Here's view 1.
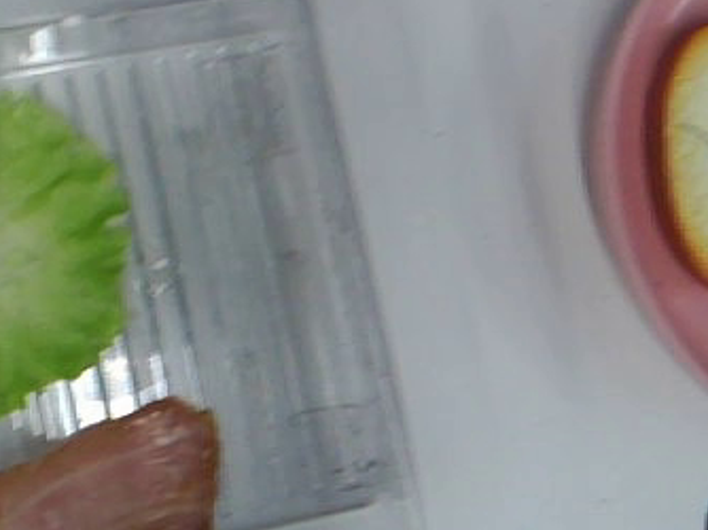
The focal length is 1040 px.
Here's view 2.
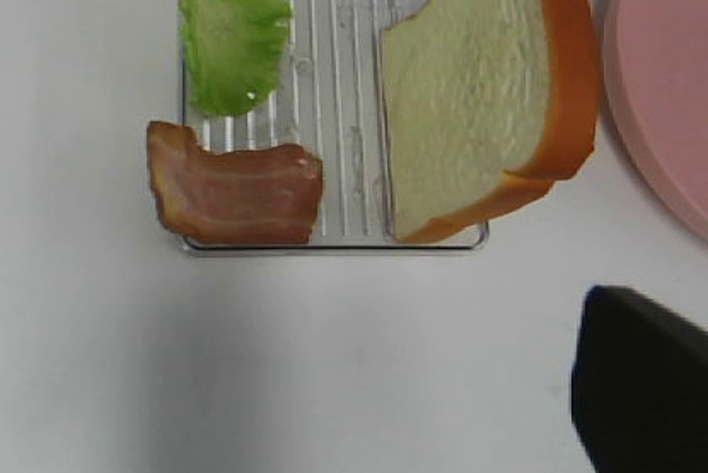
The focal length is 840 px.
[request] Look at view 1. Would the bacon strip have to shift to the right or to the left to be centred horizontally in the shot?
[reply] right
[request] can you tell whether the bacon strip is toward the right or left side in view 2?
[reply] left
